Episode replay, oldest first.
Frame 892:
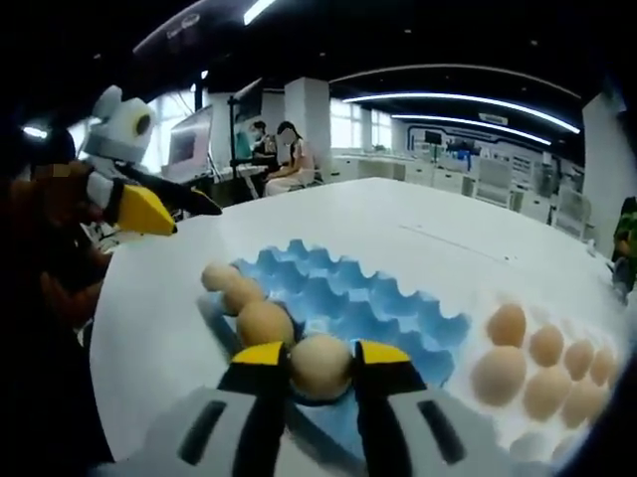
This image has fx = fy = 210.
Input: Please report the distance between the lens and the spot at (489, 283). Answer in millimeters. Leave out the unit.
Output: 220
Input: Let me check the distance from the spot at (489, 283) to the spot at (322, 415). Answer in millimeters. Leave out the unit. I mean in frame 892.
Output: 272
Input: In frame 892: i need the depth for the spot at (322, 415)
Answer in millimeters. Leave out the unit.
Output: 88
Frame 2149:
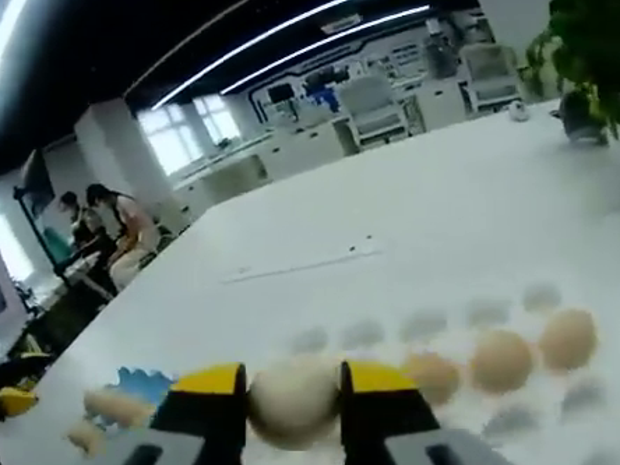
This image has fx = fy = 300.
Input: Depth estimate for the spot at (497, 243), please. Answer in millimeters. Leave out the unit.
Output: 293
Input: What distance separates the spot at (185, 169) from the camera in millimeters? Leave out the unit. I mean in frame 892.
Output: 601
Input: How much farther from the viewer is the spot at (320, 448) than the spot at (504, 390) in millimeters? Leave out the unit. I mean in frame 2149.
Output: 24
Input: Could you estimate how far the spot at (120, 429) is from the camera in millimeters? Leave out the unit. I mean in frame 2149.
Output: 199
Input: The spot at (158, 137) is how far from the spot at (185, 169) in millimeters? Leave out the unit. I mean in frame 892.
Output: 3767
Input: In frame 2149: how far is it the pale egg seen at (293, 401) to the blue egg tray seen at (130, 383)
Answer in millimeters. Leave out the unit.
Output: 333
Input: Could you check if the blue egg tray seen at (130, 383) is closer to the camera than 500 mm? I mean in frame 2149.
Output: Yes
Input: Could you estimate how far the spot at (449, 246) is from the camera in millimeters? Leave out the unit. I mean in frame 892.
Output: 329
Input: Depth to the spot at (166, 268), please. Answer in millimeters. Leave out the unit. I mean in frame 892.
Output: 272
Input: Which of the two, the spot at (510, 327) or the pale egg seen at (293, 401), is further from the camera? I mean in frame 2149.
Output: spot at (510, 327)
